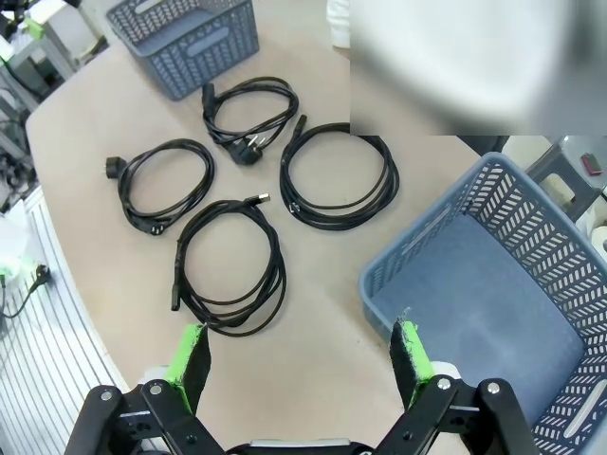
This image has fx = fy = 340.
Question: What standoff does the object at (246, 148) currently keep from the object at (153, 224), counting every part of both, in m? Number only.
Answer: 0.02

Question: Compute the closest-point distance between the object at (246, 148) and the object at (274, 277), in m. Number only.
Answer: 0.05

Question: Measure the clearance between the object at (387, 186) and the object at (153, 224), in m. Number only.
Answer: 0.10

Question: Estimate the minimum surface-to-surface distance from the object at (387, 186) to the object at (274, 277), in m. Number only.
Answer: 0.02

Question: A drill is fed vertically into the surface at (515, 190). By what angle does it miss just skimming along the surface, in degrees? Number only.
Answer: 2

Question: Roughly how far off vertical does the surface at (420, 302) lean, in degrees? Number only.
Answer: 89

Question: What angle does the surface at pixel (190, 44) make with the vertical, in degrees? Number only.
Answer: 3

